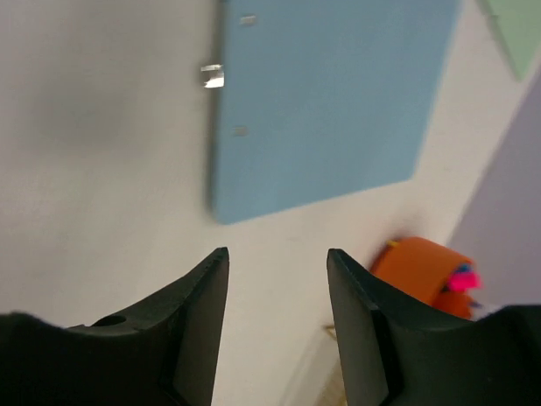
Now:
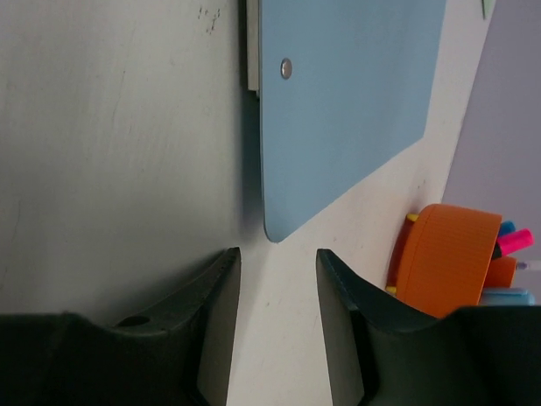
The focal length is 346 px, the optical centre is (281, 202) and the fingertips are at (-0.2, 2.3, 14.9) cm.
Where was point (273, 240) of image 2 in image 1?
[216, 224]
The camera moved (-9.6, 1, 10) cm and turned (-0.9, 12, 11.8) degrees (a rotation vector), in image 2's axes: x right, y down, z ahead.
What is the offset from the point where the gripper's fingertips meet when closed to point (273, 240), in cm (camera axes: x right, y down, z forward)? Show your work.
In image 1: (216, 224)
Lens distortion: small
With the camera's turn undone = (216, 224) rotated by (0.9, -12, -11.8) degrees = (143, 241)
Parallax in x = 143 − 273 = -130 px
Pixels from centre = 143 − 281 = -138 px
Depth = (focal length × move right − pixels from centre × move ahead) ÷ parallax = (346 × (-9.6) − (-138) × 10) ÷ (-130) = (-3321.6 − (-1380)) ÷ (-130) = -1941.6 ÷ (-130) = 14.9 cm
Right of the camera = (x − centre x) × depth ÷ focal length = (273 − 281) × 14.9 ÷ 346 = -0.3 cm
Down from the camera = (y − centre y) × depth ÷ focal length = (240 − 202) × 14.9 ÷ 346 = 1.6 cm
Offset = (right, down, depth) − fingertips = (-0.3, 1.6, 14.9) − (-0.2, 2.3, 14.9) = (-0.1, -0.7, 0.0) cm
Between the fingers? maybe
